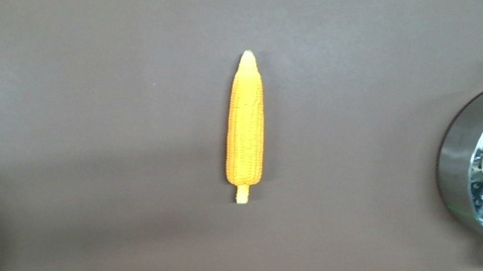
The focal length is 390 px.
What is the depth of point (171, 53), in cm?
53.9
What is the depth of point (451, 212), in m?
0.59
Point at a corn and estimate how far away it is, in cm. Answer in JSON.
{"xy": [244, 161], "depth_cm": 53.3}
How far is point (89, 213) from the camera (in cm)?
59.7
